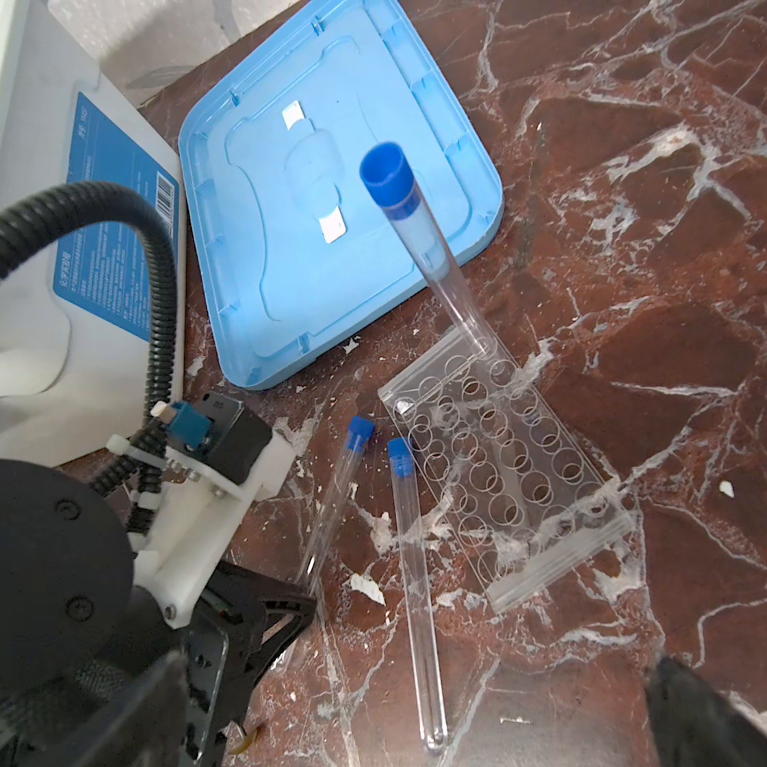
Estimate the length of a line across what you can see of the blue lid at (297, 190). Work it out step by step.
Real span ≈ 25.4 cm
Endpoints: (198, 254), (451, 91)
Apparent span = √((451 − 198)² + (254 − 91)²) = 301 px
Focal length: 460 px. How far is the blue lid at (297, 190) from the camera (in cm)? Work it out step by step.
Distance = focal length × real span / apparent span = 460 × 25.4 / 301 = 38.8 cm
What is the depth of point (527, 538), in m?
0.255
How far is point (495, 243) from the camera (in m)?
0.314
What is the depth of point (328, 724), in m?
0.275
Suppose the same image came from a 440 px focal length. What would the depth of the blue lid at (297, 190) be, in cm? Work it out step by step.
Distance = focal length × real span / apparent span = 440 × 25.4 / 301 = 37.1 cm
